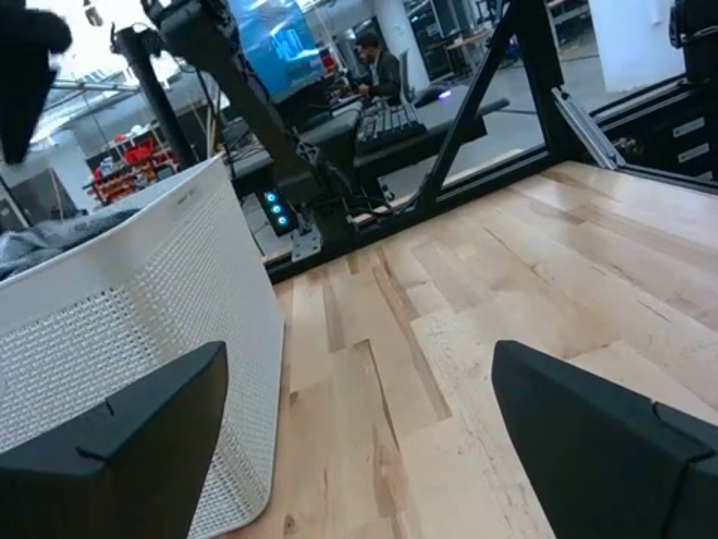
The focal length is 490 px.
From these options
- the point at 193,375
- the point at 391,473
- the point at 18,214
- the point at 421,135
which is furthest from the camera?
the point at 18,214

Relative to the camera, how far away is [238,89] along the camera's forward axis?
24.25 inches

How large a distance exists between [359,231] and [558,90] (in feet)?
1.159

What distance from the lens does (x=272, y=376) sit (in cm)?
46.3

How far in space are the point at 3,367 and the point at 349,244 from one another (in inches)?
21.98

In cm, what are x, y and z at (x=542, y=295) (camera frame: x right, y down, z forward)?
(16.6, 2.4, 45.6)

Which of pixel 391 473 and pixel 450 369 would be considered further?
pixel 450 369

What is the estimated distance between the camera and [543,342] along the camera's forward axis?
1.295 feet

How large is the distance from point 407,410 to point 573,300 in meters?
0.175

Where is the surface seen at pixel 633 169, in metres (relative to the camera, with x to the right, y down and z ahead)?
(0.341, -0.124, 0.633)

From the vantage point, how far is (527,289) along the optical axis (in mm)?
474

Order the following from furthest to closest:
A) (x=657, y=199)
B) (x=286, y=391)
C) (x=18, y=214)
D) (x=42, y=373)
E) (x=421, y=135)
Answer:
1. (x=18, y=214)
2. (x=421, y=135)
3. (x=657, y=199)
4. (x=286, y=391)
5. (x=42, y=373)

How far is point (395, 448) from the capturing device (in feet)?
1.146

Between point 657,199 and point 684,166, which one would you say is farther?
point 684,166

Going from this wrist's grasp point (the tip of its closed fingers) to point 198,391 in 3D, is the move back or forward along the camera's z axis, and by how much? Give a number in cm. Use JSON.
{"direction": "back", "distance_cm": 2.6}

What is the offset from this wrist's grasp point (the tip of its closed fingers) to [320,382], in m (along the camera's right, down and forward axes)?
(-0.038, 0.089, 0.354)

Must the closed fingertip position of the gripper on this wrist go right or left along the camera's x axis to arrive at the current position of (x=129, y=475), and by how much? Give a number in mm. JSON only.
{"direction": "left", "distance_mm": 31}

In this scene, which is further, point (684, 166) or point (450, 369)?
point (684, 166)

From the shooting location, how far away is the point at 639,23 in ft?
12.040

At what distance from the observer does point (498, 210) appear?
0.684m

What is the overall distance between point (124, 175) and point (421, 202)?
402.9cm

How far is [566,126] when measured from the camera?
0.734 m

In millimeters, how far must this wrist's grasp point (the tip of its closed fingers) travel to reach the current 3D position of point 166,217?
246

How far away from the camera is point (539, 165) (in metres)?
0.755

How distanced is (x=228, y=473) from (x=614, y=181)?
0.561 m

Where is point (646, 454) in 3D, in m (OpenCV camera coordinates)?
(0.037, 0.024, 0.066)

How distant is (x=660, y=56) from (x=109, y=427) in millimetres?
4462
